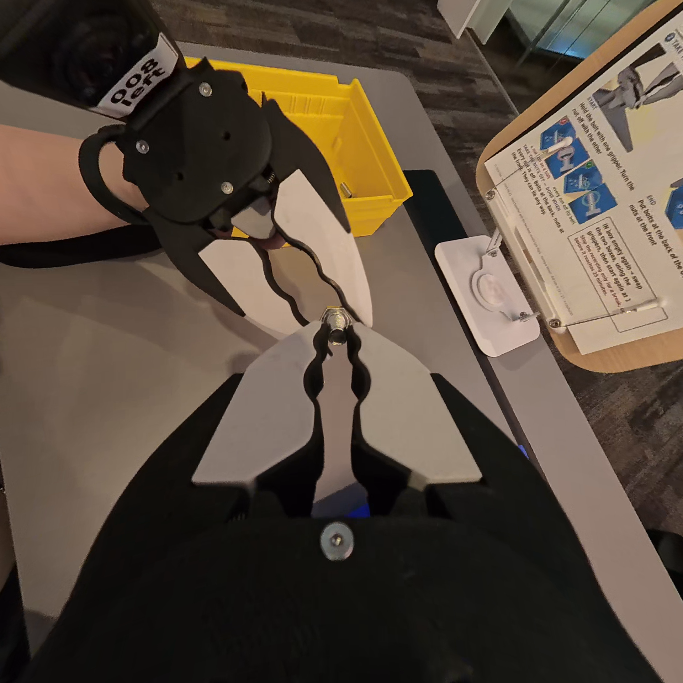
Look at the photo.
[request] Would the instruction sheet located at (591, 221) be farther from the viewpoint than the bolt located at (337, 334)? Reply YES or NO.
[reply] YES.
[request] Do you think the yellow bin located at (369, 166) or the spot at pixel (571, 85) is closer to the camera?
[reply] The spot at pixel (571, 85).
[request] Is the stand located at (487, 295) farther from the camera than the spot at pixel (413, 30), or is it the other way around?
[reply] The spot at pixel (413, 30).
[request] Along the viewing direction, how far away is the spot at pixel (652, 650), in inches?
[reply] Approximately 16.6 in.
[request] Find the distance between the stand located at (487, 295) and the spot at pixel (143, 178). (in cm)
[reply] Approximately 52.3 cm.
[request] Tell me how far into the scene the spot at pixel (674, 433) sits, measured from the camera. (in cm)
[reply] Approximately 176.2 cm.
